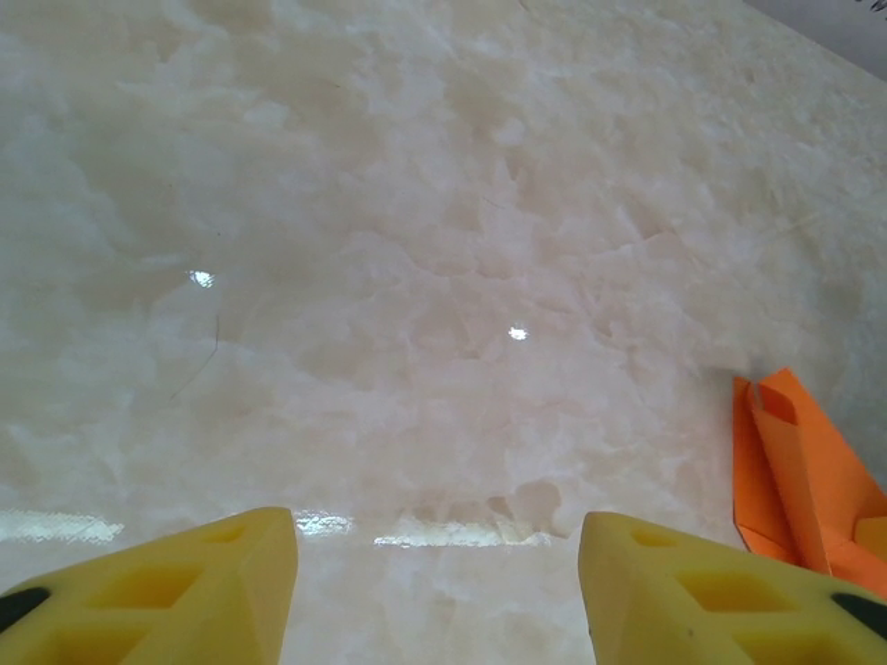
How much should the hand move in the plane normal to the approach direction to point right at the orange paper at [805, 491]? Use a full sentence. Move the gripper 19.4 cm to the right and 12.6 cm down.
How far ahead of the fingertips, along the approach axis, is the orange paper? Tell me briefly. Approximately 15.3 cm.
